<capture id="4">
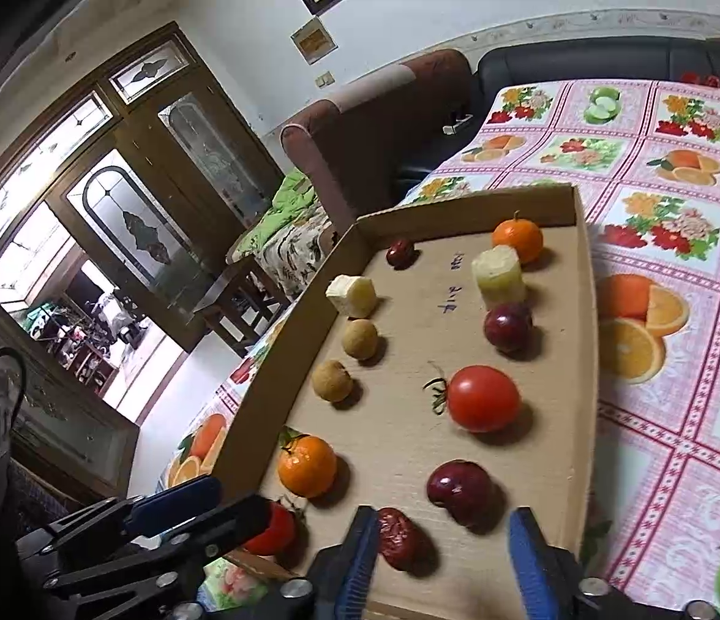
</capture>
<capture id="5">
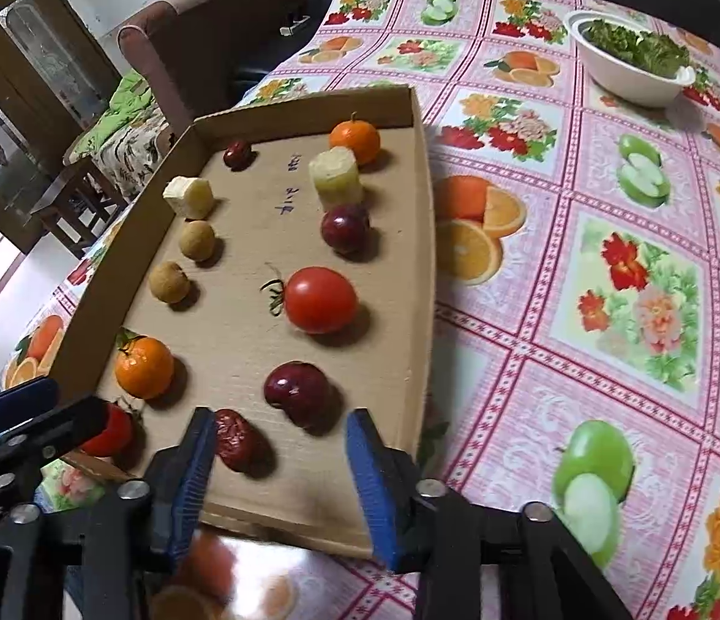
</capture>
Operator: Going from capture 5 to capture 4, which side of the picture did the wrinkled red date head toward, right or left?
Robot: right
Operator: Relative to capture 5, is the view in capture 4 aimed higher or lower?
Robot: higher
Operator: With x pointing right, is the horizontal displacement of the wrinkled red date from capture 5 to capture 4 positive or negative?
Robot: positive
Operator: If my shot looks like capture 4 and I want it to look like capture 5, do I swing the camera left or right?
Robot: right
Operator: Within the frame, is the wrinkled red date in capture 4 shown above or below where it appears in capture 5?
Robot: below
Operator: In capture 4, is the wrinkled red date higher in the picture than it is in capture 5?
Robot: no
